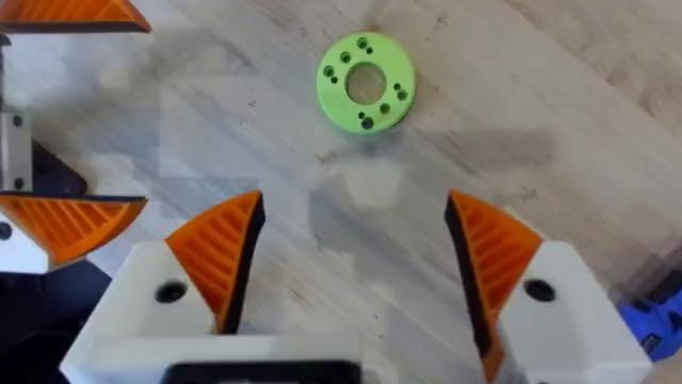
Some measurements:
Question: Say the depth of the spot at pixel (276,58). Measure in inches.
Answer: 14.6

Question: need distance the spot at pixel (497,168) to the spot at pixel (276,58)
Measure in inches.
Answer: 9.2

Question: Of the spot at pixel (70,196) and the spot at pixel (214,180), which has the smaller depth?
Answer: spot at pixel (70,196)

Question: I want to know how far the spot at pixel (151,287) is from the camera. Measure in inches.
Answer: 4.7

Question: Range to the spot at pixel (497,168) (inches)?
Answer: 14.5

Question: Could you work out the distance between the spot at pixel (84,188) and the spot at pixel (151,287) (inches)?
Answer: 14.3

